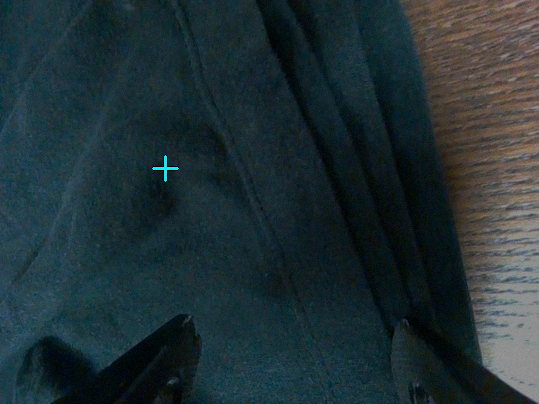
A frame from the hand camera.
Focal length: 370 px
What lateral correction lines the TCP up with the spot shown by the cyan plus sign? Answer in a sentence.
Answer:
I'd say 41 mm to the left.
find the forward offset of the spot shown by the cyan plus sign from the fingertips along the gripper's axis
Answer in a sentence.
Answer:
I'd say 37 mm.
